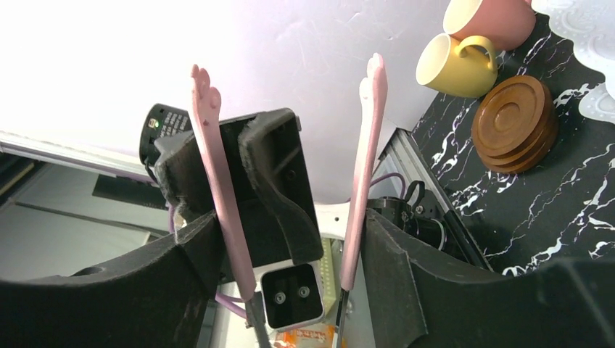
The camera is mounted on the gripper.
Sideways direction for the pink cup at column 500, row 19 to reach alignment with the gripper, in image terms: left.
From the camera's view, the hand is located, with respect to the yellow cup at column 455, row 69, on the left.
